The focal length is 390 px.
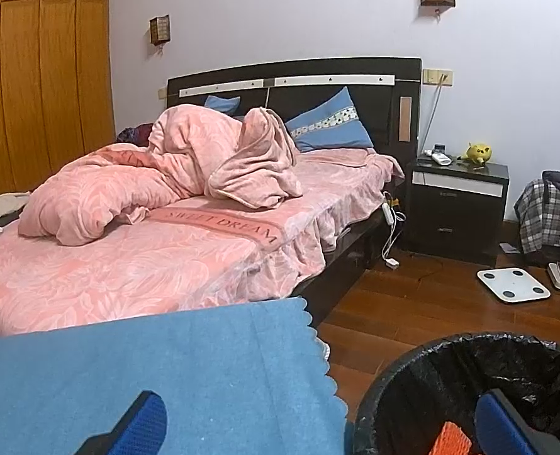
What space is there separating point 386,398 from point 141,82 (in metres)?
3.469

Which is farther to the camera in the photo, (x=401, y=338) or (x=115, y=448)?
(x=401, y=338)

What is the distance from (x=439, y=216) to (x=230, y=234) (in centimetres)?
118.5

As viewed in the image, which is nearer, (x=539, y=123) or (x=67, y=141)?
(x=539, y=123)

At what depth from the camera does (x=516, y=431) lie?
0.241 feet

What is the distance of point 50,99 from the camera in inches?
112.70

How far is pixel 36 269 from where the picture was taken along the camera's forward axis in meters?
0.929

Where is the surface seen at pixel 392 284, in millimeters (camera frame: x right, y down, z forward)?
(498, 247, 1644)

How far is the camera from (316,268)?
1.250 m

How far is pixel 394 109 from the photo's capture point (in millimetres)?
2087

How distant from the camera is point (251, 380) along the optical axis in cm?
44.0

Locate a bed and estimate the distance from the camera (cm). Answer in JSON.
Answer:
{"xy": [131, 255], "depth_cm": 96.4}

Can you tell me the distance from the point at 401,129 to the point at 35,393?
2113mm

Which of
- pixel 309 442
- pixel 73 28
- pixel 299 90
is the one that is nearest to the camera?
pixel 309 442

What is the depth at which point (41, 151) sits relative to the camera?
2889 mm

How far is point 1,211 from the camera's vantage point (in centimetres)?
150.4

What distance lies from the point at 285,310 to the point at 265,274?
18.79 inches

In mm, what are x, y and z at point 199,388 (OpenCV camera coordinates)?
(-100, 189, 429)
